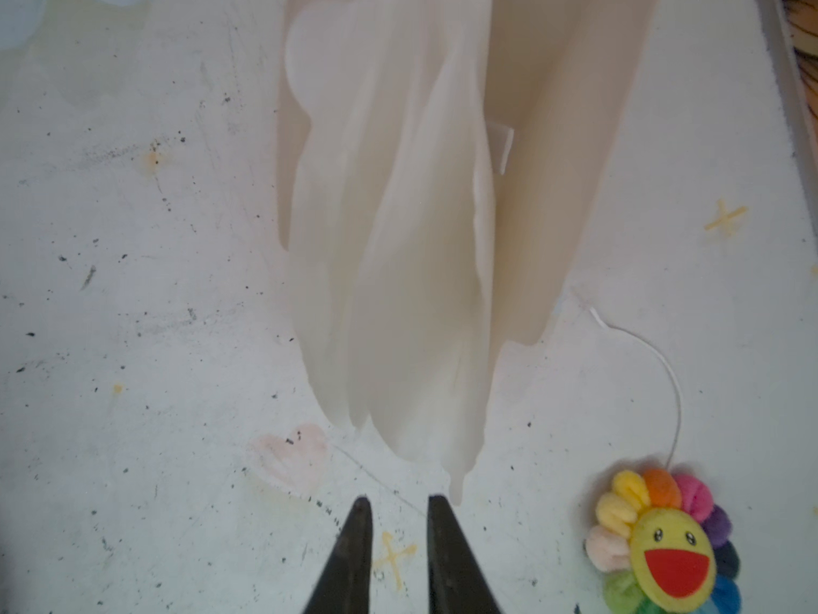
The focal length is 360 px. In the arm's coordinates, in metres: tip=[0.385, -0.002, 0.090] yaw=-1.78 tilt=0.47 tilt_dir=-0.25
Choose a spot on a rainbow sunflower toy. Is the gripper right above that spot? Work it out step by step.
Rainbow sunflower toy: at (662, 548)
Spot straight below the gripper: (392, 421)
Error right in the image ≈ 0.122 m
Error up in the image ≈ -0.050 m
Image right, in the arm's axes = (cos(yaw), sin(yaw)) = (cos(-1.78), sin(-1.78)) = (-0.208, -0.978)
Image up, in the arm's axes = (-sin(yaw), cos(yaw)) = (0.978, -0.208)
Move = error right * image right + error up * image up = 0.122 * (-0.208, -0.978) + (-0.050) * (0.978, -0.208) = (-0.074, -0.109) m
New position = tip + move = (0.385, -0.002) + (-0.074, -0.109) = (0.311, -0.111) m
Length of the move = sqrt((-0.074)^2 + (-0.109)^2) = 0.132 m
Lined up (within 0.02 m)? 0.132 >= 0.02, so no
